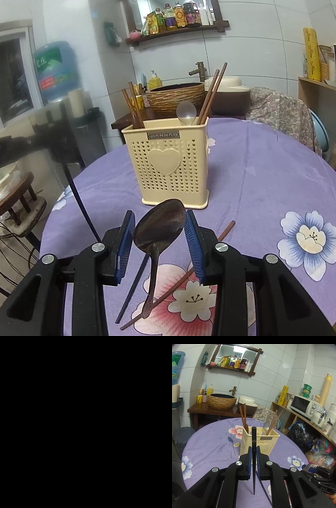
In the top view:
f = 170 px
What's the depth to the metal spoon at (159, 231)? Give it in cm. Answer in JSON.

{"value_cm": 10.6}

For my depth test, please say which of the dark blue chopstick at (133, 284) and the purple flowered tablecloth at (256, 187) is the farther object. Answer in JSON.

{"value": "purple flowered tablecloth"}

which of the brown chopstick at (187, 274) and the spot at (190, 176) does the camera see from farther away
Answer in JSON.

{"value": "spot at (190, 176)"}

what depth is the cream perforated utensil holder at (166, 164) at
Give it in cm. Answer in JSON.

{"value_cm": 28.6}

